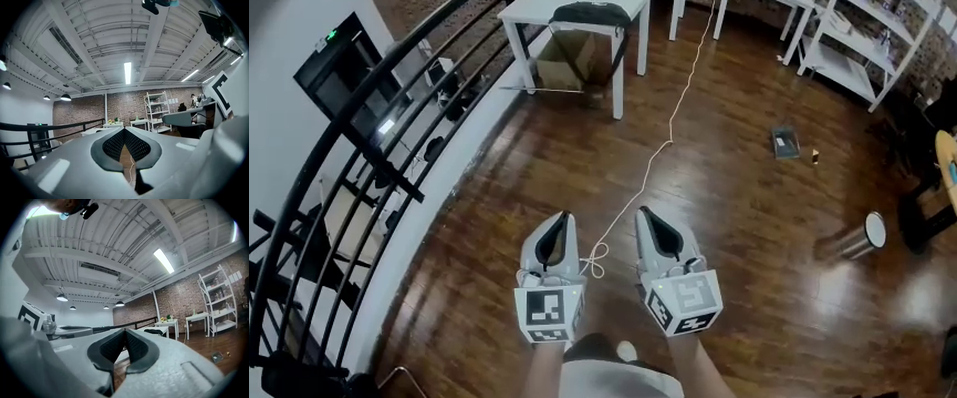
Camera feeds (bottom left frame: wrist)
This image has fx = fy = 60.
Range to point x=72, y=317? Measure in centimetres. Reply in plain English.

The distance from the camera to point x=72, y=317 is 424.0 centimetres.

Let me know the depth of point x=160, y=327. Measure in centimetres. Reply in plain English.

The depth of point x=160, y=327 is 135.1 centimetres.

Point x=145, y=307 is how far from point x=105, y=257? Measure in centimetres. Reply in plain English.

The estimated distance from point x=145, y=307 to point x=105, y=257 is 323.9 centimetres.

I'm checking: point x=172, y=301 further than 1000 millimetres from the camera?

Yes

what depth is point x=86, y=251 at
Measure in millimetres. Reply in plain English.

Point x=86, y=251 lies at roughly 1237 millimetres from the camera.

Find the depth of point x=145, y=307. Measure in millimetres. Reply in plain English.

The estimated depth of point x=145, y=307 from the camera is 3512 millimetres.

